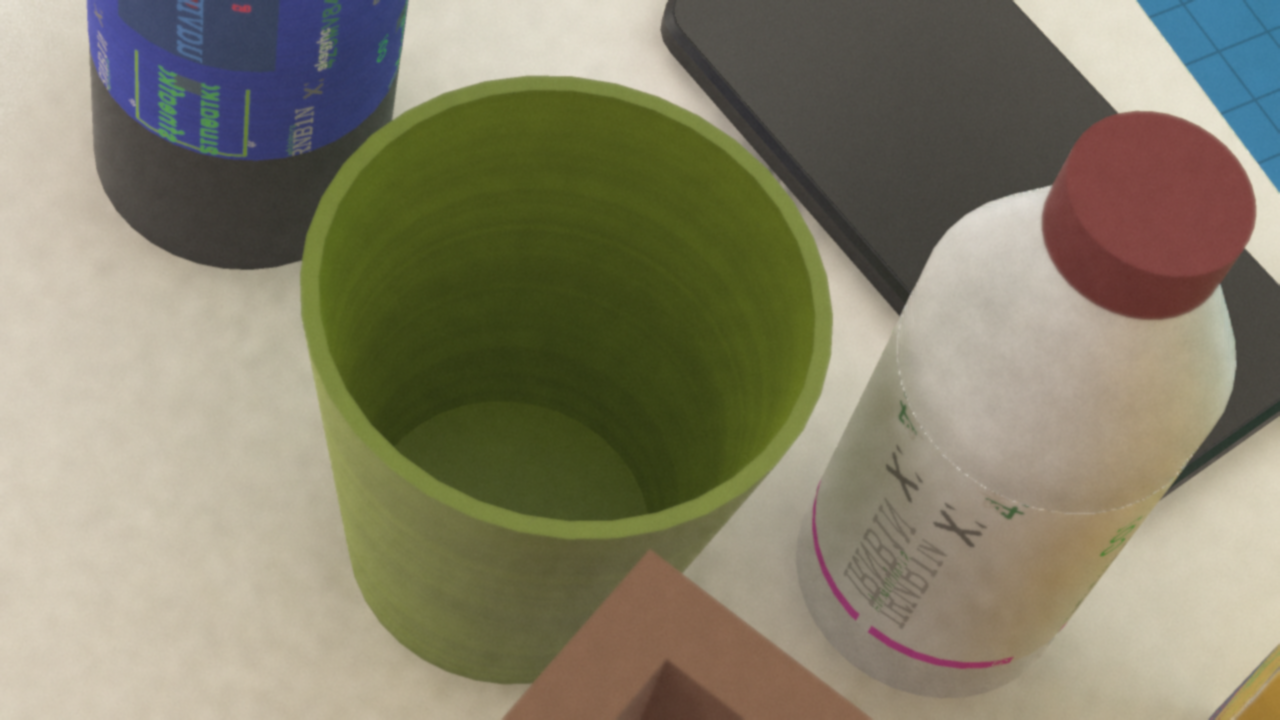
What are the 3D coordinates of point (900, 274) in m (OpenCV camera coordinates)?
(0.054, -0.018, 0.531)

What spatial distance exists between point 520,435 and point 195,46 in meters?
0.103

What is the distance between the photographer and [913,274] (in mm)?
532

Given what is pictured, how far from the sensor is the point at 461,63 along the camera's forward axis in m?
0.550

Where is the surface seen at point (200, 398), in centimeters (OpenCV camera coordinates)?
(-8.6, 0.8, 50.1)

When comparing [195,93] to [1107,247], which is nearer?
[1107,247]

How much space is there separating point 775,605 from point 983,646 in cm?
4.5

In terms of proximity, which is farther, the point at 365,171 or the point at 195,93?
the point at 195,93

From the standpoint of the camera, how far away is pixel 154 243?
0.515 meters

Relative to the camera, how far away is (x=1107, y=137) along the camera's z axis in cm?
39.3

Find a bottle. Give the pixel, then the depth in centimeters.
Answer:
(1030,410), 40.8 centimeters

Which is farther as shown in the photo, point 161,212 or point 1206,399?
point 161,212

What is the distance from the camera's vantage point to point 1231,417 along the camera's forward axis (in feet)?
1.729

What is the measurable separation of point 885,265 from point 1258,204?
9.3 cm

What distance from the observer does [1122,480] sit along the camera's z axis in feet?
1.363

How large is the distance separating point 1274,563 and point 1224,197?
151 mm

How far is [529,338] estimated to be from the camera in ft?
1.611

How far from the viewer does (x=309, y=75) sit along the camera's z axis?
463 mm
